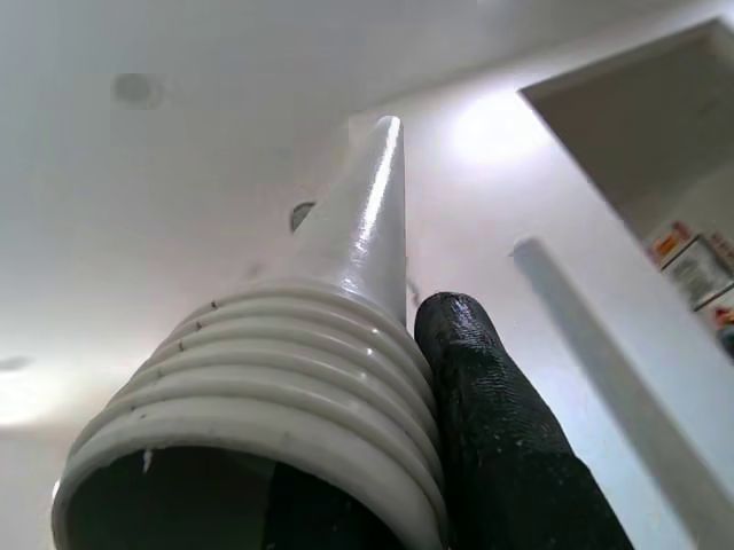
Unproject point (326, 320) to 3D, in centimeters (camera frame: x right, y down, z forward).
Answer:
(-0.6, 0.7, 6.3)

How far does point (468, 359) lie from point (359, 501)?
2.5 cm

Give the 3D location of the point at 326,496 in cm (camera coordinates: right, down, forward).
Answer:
(-0.5, 2.7, 5.6)

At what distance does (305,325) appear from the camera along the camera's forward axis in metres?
0.062

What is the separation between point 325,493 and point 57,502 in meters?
0.035

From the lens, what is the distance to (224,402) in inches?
2.38

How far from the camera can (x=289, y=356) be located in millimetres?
60

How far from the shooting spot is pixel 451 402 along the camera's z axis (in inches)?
2.50

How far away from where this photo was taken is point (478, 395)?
6.1cm

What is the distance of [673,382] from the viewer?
816 mm

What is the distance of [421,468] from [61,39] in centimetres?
116.8

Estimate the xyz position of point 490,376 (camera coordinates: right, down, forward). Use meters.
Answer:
(0.017, 0.014, 0.064)

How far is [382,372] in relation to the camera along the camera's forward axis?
61 mm

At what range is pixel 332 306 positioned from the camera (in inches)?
2.62

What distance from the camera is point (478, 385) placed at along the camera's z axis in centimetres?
6.3
